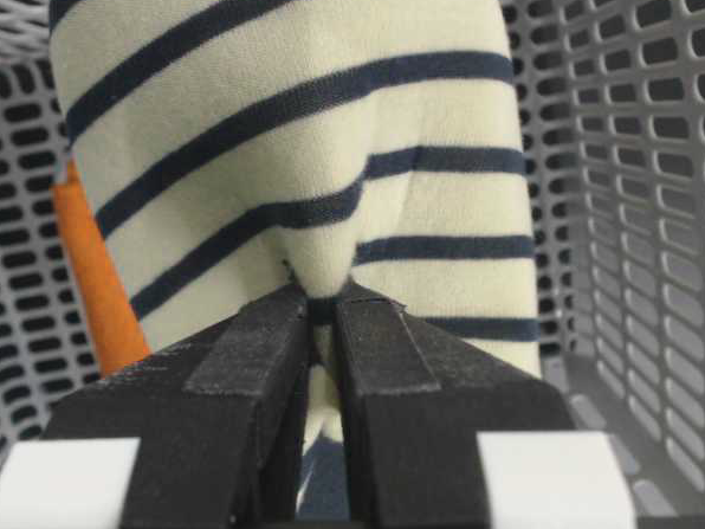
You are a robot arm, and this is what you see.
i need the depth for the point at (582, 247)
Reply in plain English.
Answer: The estimated depth of the point at (582, 247) from the camera is 45.0 cm.
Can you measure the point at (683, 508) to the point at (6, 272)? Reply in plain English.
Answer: The distance of the point at (683, 508) from the point at (6, 272) is about 36.6 cm.
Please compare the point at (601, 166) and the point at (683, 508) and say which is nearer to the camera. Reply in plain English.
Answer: Between the point at (683, 508) and the point at (601, 166), the nearer to the camera turns out to be the point at (683, 508).
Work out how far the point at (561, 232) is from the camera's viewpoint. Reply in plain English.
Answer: From where the picture was taken, the point at (561, 232) is about 46.1 cm away.
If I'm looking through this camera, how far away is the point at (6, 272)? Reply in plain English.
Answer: The estimated depth of the point at (6, 272) from the camera is 42.2 cm.
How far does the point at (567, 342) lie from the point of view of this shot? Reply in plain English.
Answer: Measured from the camera, the point at (567, 342) is 45.3 cm away.
